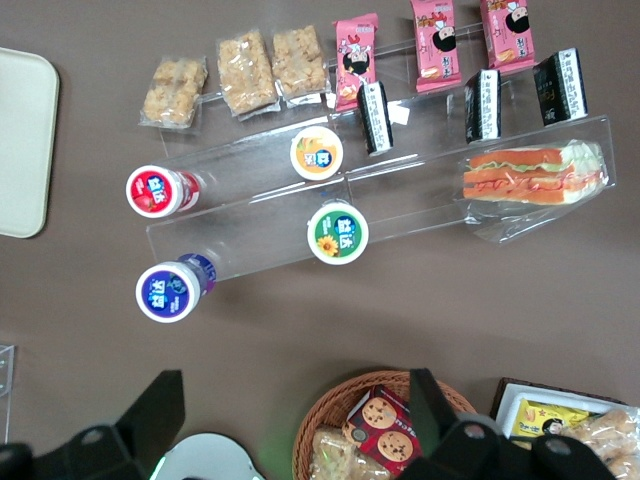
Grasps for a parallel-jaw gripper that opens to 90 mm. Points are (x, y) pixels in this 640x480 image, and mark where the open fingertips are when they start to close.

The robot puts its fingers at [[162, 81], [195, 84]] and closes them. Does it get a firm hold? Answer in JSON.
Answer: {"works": false, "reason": "too_narrow"}

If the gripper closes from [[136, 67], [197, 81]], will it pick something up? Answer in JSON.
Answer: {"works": false, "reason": "finger_hits_object"}

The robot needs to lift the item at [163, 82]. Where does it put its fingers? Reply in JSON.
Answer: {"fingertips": [[147, 88], [203, 111]]}

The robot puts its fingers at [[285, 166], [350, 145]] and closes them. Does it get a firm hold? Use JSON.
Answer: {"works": true}

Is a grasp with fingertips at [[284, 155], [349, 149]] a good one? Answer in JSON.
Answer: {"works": true}

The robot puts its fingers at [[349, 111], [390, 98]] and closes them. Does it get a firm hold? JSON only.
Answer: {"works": true}

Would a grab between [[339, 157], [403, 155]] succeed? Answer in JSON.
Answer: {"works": false, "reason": "blocked"}

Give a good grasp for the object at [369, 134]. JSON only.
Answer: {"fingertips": [[351, 126], [394, 118]]}

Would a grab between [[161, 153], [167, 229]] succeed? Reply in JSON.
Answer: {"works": true}

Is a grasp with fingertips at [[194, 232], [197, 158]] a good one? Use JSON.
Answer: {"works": false, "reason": "slips"}

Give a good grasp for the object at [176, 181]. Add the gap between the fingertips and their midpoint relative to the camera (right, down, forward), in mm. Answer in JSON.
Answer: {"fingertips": [[162, 158], [165, 224]], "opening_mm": 74, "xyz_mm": [-180, -55, 431]}

